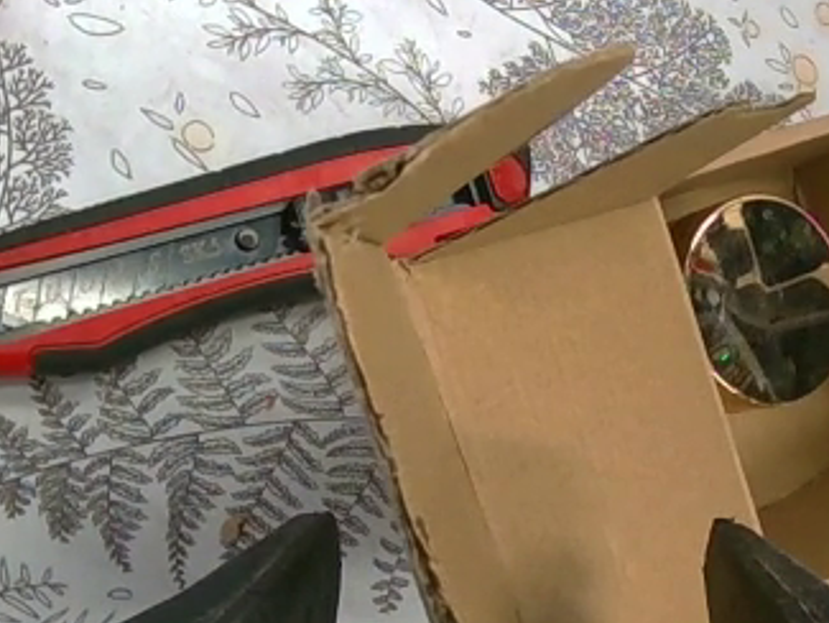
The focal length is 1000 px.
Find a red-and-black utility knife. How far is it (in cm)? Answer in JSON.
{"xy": [67, 294], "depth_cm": 20.7}
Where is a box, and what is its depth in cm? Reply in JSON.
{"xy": [559, 440], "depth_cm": 16.5}
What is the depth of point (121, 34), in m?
0.229
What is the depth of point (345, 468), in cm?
25.1
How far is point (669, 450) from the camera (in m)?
0.194
